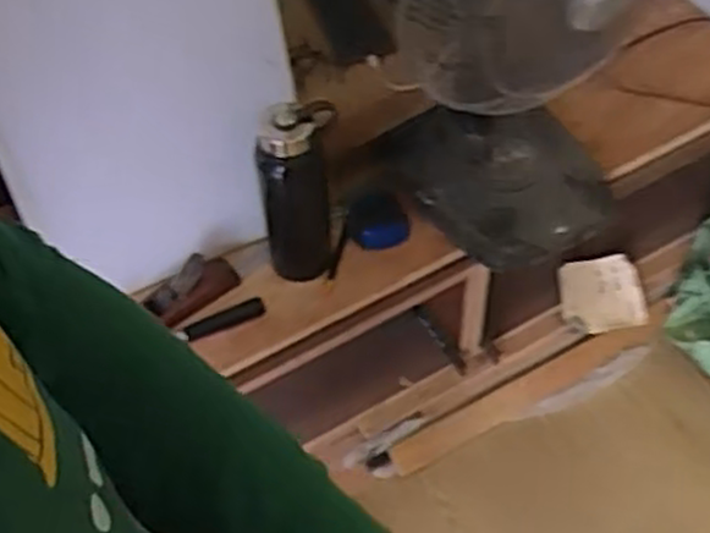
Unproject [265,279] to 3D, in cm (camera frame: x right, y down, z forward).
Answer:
(-11.9, 1.7, 121.3)

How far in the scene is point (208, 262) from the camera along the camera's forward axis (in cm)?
119.4

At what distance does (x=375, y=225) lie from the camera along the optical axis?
1.231 metres

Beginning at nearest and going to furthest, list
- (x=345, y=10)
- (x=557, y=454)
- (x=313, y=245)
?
(x=313, y=245)
(x=345, y=10)
(x=557, y=454)

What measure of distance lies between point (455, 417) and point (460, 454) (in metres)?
0.059

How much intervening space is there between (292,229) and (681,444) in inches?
29.94

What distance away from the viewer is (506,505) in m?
1.453

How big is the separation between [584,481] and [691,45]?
2.336 feet

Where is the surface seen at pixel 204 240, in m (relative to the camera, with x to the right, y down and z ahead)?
(-0.195, -0.034, 1.187)

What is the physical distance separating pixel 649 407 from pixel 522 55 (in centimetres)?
73.6

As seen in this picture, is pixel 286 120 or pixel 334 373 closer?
pixel 286 120

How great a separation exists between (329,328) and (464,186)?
273mm

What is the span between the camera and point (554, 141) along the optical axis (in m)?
1.292

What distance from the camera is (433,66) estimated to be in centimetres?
124.7

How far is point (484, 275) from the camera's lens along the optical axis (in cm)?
151.5

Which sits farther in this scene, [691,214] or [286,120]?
[691,214]

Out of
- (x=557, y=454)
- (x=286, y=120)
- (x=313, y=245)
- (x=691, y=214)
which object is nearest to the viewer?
(x=286, y=120)

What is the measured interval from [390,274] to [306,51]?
1.068 feet

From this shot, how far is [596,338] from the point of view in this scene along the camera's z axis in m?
1.570

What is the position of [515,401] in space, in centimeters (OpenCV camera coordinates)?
(26.7, 22.5, 152.3)

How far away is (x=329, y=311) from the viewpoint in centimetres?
118.2

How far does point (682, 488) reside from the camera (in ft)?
4.779

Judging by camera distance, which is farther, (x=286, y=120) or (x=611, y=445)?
(x=611, y=445)
